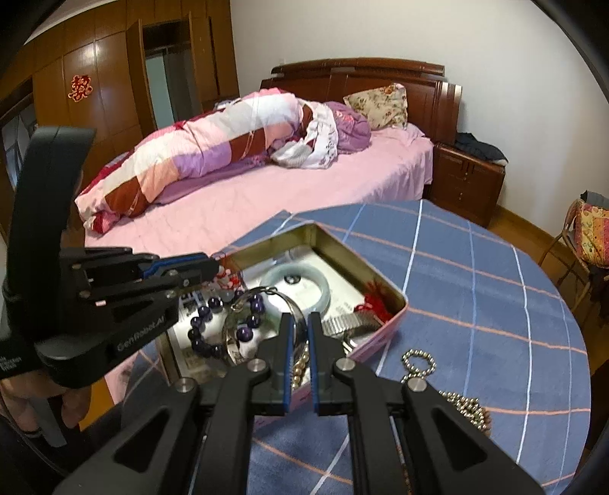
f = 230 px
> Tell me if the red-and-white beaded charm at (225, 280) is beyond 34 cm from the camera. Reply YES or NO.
NO
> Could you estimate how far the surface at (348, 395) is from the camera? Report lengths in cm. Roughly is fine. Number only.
7
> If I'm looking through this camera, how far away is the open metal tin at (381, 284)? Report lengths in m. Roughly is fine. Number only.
0.21
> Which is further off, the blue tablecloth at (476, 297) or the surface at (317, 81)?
surface at (317, 81)
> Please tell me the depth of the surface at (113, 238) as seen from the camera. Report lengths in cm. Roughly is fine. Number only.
66
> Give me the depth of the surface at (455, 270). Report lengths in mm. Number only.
251
